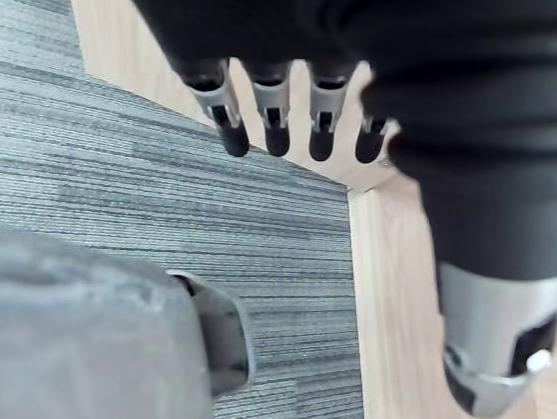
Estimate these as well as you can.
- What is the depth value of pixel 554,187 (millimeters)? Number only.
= 35
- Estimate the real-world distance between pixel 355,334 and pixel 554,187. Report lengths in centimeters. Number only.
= 51.3
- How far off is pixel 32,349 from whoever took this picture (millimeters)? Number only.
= 55
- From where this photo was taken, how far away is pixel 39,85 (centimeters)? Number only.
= 42.5
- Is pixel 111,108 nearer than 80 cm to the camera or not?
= Yes.
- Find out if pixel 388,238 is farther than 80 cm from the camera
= No.
